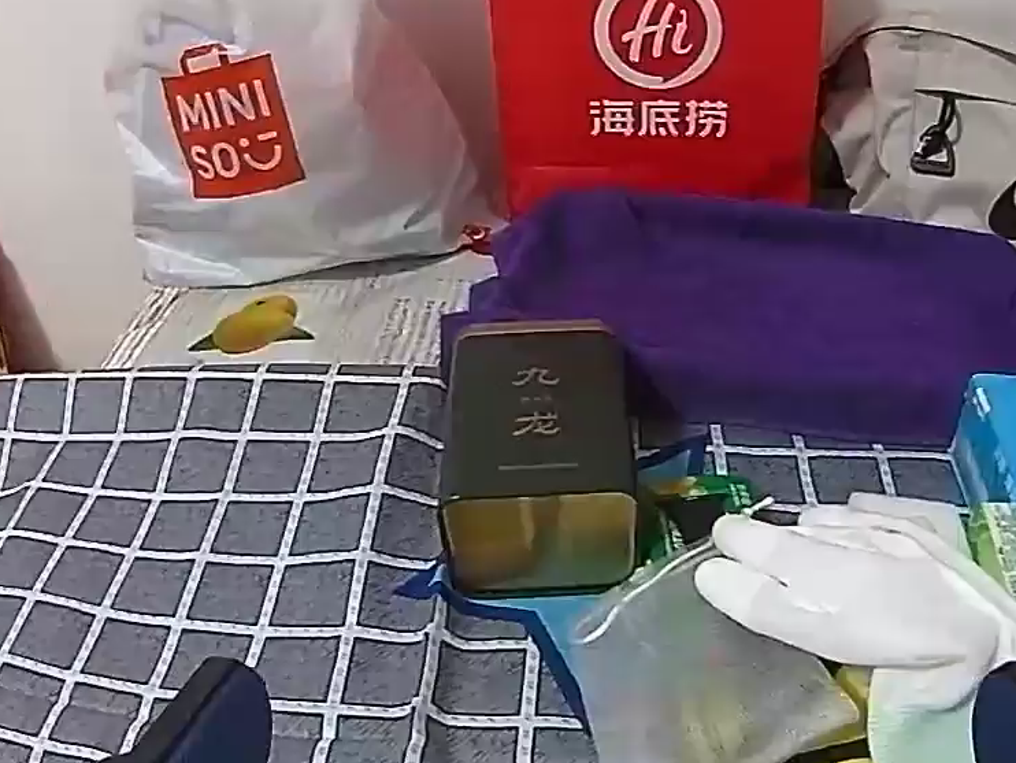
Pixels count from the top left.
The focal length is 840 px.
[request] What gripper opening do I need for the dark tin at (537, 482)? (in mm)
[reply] ~78 millimeters
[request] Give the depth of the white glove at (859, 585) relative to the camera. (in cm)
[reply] ~27.8 centimeters
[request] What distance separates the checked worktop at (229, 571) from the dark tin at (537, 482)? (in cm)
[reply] ~16.1 centimeters
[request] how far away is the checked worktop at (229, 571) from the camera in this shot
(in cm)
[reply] ~35.8 centimeters
